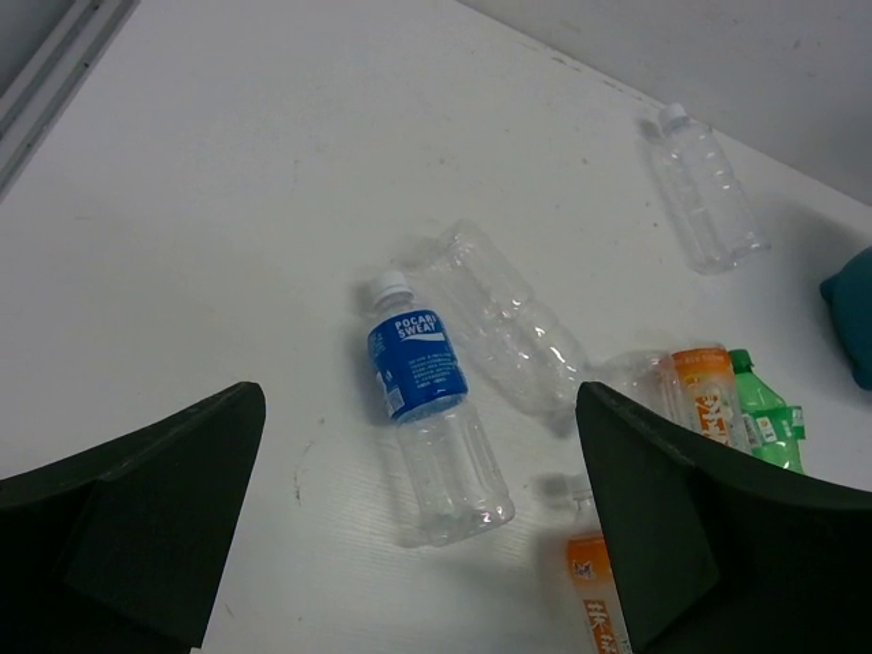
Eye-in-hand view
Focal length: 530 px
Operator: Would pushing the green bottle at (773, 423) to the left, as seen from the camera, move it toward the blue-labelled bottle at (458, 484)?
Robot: yes
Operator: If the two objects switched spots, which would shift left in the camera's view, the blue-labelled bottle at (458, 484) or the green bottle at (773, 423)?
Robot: the green bottle
